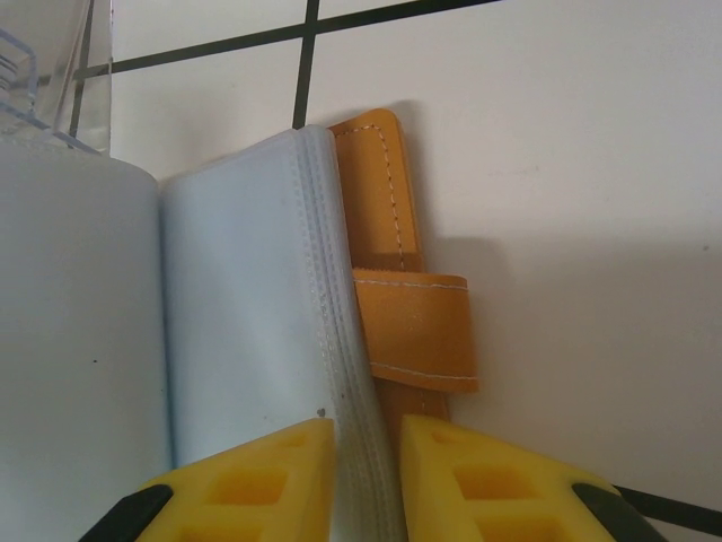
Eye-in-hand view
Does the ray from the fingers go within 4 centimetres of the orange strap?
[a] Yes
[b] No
[a]
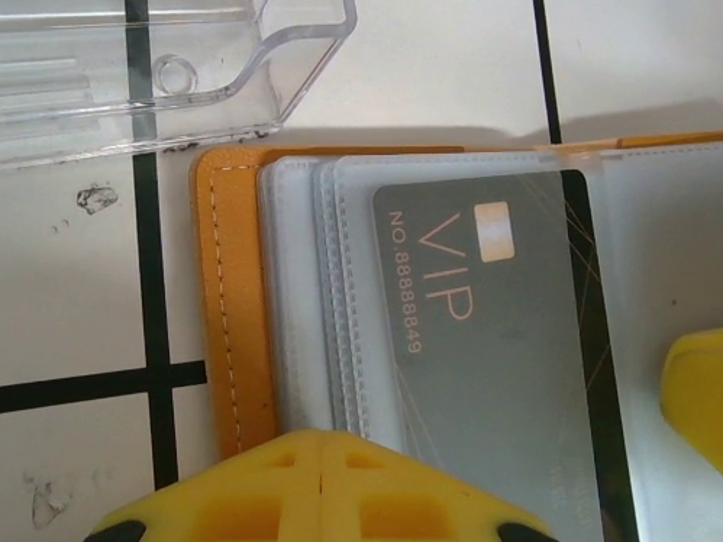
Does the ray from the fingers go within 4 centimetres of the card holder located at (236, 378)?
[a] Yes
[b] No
[a]
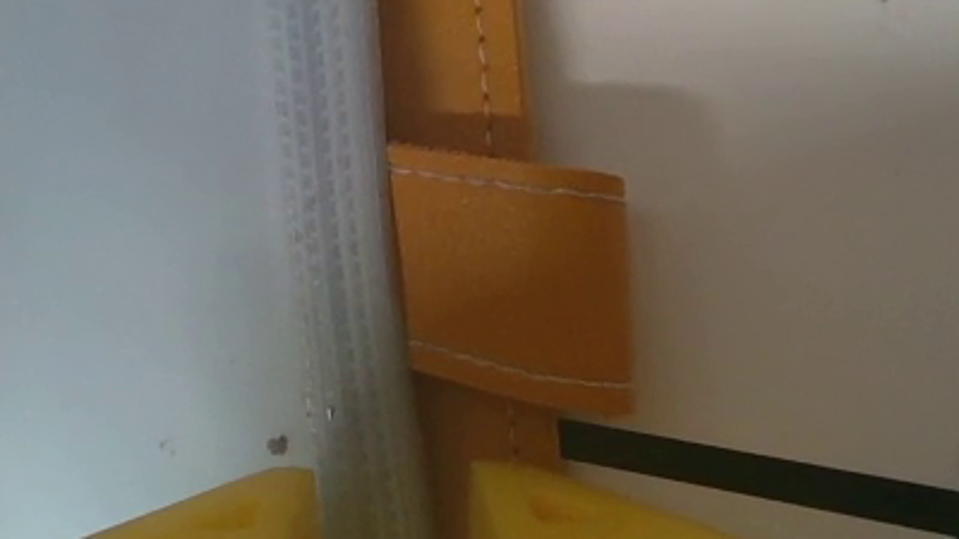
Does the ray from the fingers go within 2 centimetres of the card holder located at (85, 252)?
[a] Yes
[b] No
[b]
